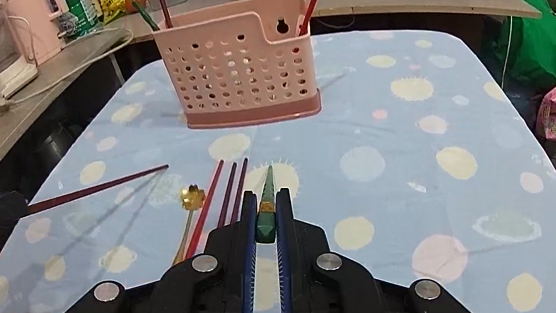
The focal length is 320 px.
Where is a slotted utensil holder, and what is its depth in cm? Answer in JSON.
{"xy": [238, 61], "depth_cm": 36.3}
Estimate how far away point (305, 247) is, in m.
0.083
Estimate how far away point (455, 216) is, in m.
0.239
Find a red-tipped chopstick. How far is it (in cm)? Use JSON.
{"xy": [306, 18], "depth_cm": 36.3}
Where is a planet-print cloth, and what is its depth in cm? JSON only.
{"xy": [420, 170], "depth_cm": 29.1}
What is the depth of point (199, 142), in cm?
40.5
